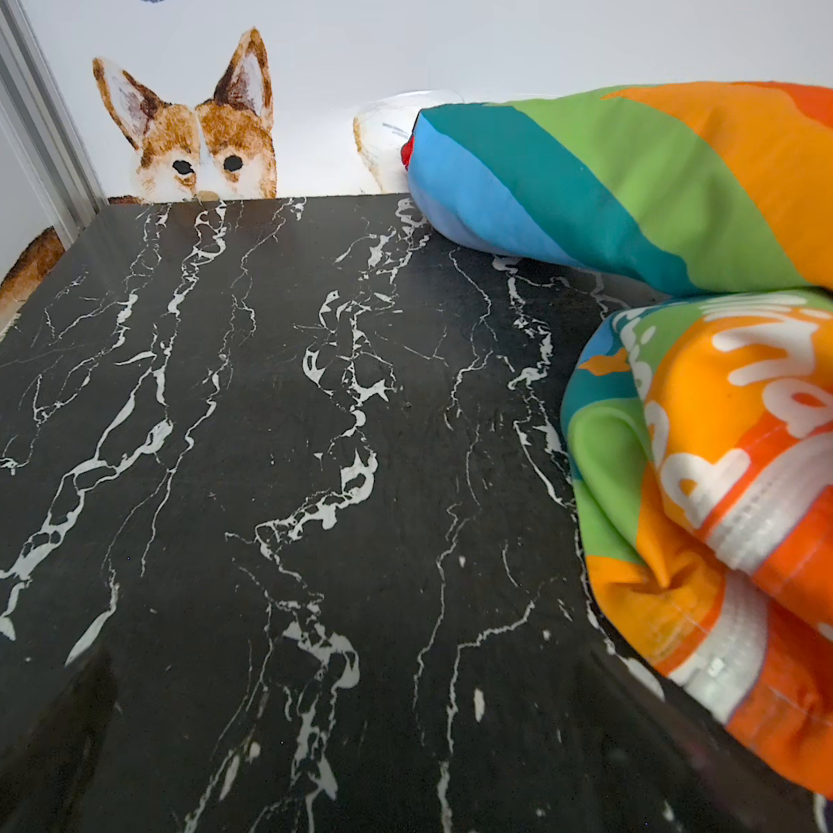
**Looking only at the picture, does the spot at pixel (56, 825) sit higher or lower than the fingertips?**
The spot at pixel (56, 825) is lower in the picture.

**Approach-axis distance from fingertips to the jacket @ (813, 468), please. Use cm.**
Close to 4.9 cm.

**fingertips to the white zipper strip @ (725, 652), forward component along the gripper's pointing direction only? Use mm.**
Around 35 mm to go.

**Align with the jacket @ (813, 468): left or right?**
It's right for the jacket @ (813, 468).

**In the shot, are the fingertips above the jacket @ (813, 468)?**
No.

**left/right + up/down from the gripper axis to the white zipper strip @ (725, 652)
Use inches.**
Go 4.6 in to the right and 1.6 in down.

